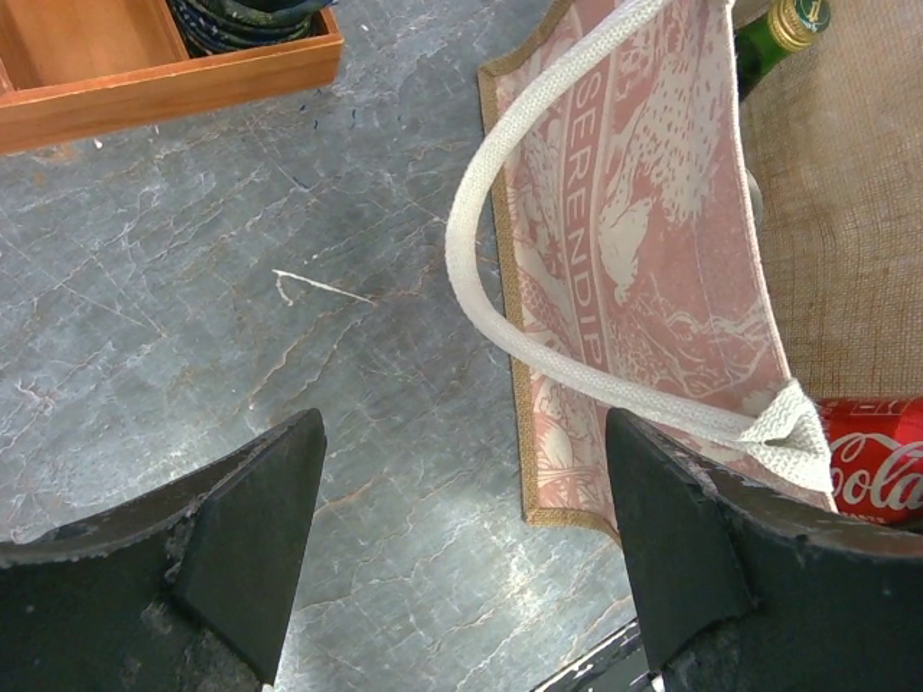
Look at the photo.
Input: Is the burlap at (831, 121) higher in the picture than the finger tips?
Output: Yes.
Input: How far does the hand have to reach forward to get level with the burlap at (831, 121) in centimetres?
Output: Something like 21.9 cm.
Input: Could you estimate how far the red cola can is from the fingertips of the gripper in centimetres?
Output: About 21.2 cm from the red cola can.
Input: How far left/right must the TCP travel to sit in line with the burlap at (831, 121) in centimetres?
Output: 21.0 cm to the right, roughly.
